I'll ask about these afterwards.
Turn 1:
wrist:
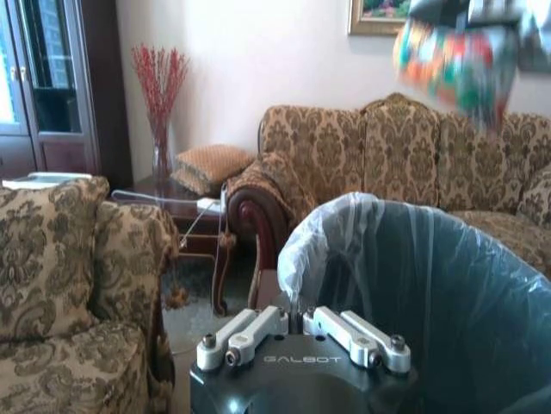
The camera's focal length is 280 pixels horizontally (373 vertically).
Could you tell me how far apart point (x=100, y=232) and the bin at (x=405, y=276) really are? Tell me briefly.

roughly 1.00 m

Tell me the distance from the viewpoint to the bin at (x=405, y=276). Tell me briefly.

0.28 m or so.

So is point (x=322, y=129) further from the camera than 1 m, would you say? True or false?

true

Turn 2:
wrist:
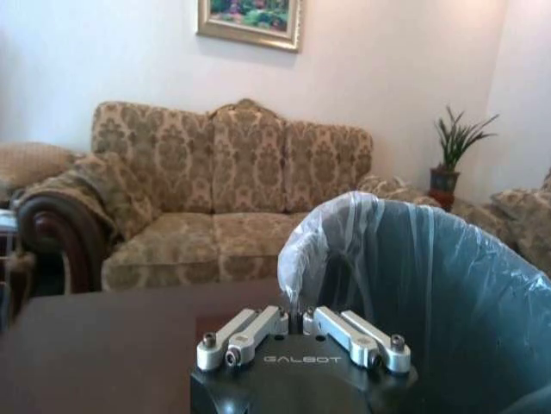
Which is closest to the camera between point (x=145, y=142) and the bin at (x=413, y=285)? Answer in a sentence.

The bin at (x=413, y=285) is the nearer one.

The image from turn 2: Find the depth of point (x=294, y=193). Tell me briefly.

Roughly 2.08 m.

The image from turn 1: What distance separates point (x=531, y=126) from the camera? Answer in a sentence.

It's about 1.87 m away.

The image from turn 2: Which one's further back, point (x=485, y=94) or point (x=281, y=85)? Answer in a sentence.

Point (x=485, y=94) sits farther back.

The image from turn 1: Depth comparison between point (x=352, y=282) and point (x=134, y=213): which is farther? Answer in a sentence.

Point (x=134, y=213) is deeper.

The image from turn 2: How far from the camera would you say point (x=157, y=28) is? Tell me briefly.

Roughly 1.95 m from the viewpoint.

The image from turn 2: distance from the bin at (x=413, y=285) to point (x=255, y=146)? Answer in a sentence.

The distance is about 1.79 m.

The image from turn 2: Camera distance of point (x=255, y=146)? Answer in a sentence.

It's roughly 2.00 m from the lens.

